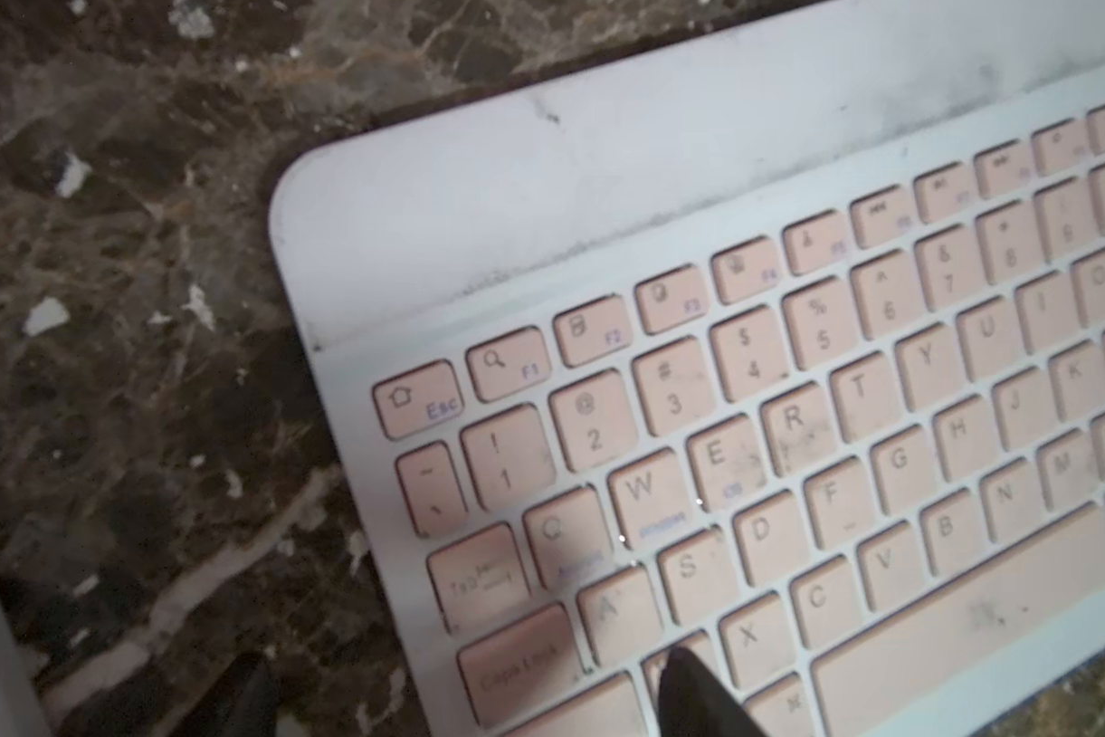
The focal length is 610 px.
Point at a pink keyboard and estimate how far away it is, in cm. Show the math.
Location: (846, 445)
Endpoints: (791, 214), (986, 657)
Span in pixels = √((986 − 791)² + (657 − 214)²) = 484 px
Physical span ≈ 10.6 cm
Distance = focal length × physical span / span in pixels = 610 × 10.6 / 484 = 13.4 cm
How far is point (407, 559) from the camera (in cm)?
10.7
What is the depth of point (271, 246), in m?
0.100
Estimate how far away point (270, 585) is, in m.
0.102
